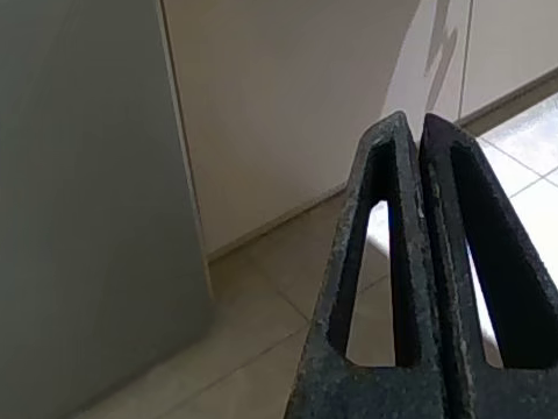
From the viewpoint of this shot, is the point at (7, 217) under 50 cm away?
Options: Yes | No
No

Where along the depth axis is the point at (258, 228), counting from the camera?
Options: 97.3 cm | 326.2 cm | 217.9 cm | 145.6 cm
145.6 cm

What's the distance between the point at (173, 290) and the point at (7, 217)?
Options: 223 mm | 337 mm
337 mm

